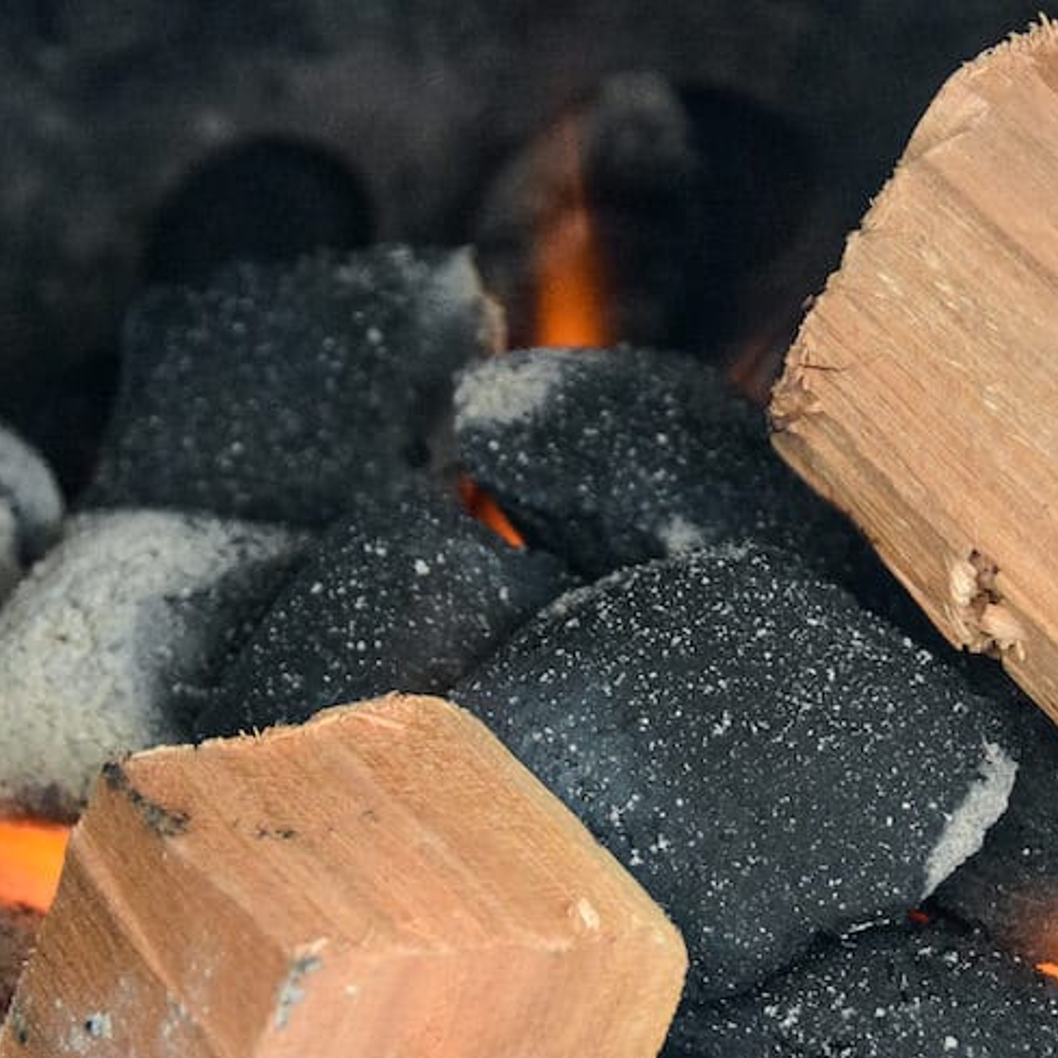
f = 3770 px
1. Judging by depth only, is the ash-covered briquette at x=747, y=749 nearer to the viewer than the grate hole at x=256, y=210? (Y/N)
Y
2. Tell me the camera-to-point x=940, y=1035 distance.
387 mm
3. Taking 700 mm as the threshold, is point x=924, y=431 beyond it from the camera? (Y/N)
N
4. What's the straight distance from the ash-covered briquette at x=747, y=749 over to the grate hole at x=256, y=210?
147 mm
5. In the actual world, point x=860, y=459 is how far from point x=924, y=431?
10 mm
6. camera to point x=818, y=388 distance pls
390 mm
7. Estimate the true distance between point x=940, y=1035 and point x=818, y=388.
68 mm
